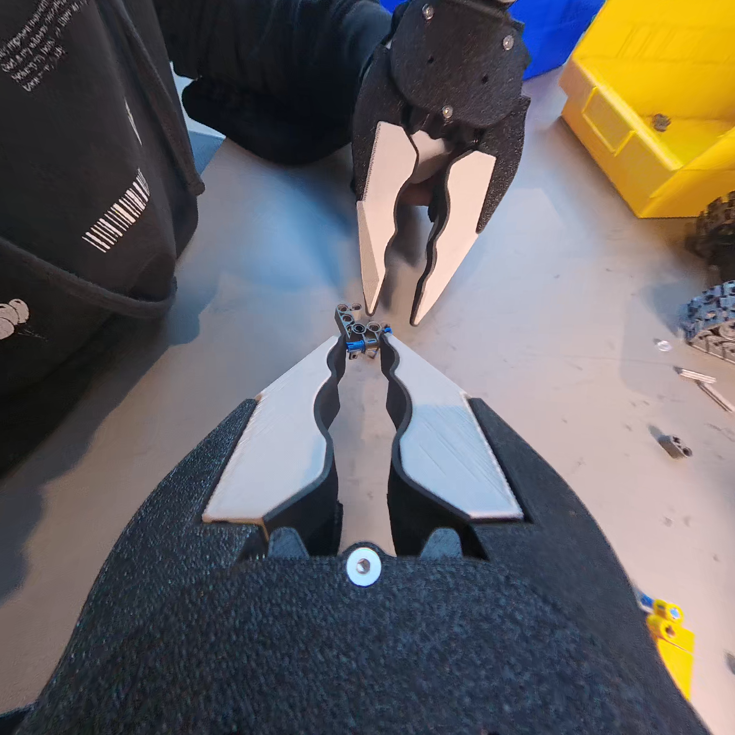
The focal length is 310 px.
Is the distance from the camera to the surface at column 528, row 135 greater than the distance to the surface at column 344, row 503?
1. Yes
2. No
1.
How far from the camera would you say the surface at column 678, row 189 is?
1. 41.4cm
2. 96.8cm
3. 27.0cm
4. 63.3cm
3.
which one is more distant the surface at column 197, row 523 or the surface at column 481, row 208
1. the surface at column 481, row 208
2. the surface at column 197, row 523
1.
